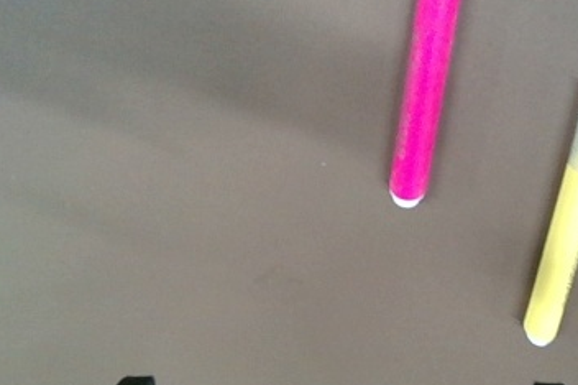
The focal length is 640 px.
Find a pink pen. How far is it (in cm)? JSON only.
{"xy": [427, 58], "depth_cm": 24.1}
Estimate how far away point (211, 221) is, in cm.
31.3
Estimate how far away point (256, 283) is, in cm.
32.9
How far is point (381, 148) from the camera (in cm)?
27.6
